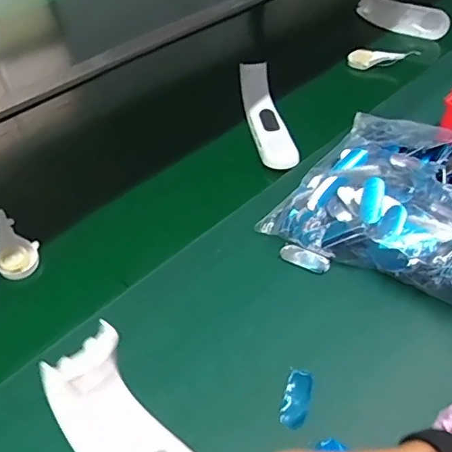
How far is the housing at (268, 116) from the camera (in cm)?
73.1
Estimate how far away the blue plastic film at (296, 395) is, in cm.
47.5
